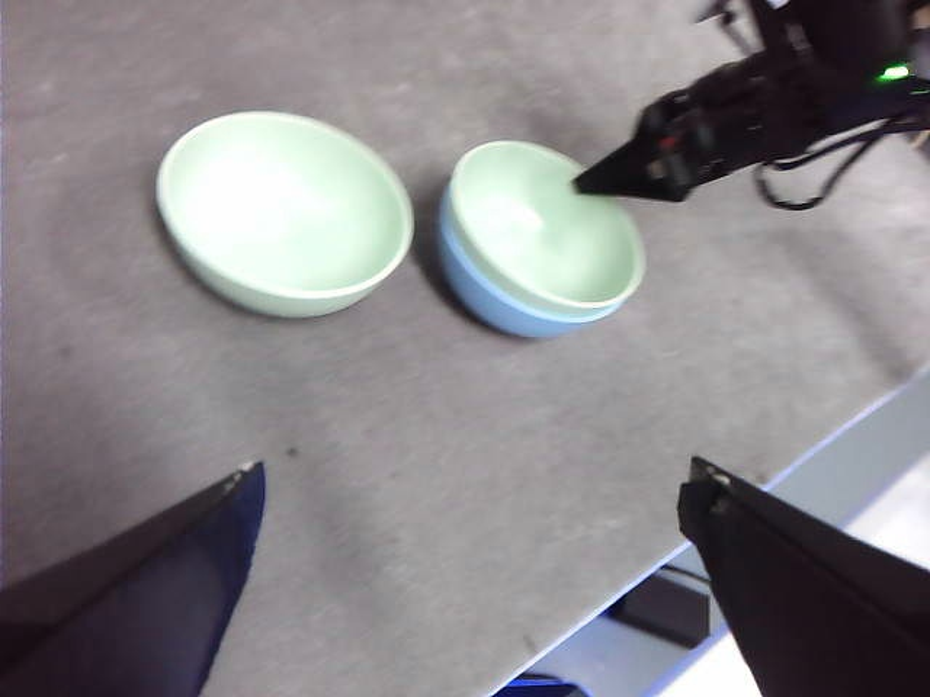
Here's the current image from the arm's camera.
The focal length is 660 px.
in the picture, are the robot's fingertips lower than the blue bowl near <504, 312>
yes

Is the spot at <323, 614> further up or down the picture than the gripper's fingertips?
down

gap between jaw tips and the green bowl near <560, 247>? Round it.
roughly 37 cm

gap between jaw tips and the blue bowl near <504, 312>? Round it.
roughly 28 cm

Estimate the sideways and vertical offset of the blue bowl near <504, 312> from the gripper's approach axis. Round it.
2 cm to the right, then 5 cm down

